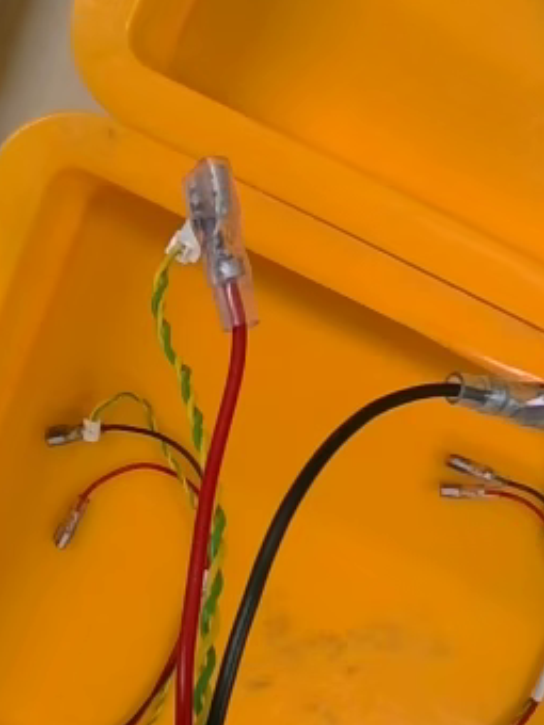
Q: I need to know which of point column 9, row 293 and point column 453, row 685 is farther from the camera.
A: point column 453, row 685
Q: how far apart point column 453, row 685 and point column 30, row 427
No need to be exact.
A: approx. 20 centimetres
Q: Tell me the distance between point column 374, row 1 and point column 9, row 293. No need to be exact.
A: approx. 15 centimetres
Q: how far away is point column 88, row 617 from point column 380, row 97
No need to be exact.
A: approx. 22 centimetres
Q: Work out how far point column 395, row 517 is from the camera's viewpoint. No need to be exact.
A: approx. 32 centimetres
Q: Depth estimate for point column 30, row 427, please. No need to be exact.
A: approx. 31 centimetres
